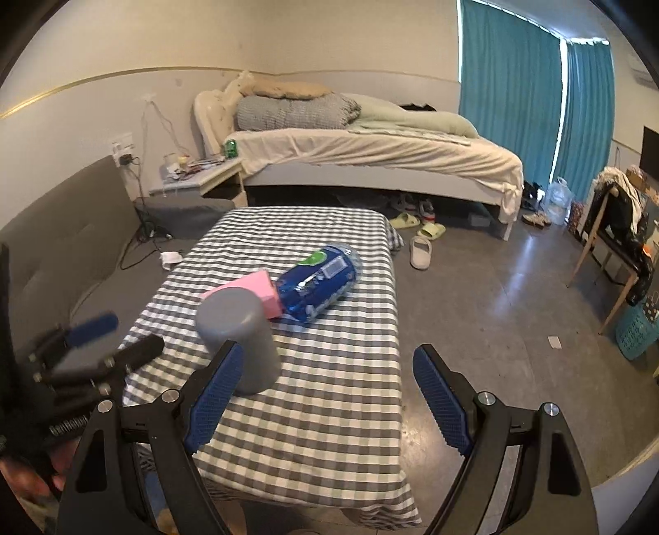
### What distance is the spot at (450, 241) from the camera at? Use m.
About 1.443 m.

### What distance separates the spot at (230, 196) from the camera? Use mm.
About 1442 mm.

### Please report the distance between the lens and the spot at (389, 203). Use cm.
About 184.6 cm.

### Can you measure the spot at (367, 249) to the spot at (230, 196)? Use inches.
About 50.0 in.

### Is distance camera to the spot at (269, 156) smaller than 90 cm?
No.

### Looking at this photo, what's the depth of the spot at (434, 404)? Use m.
About 0.084 m.

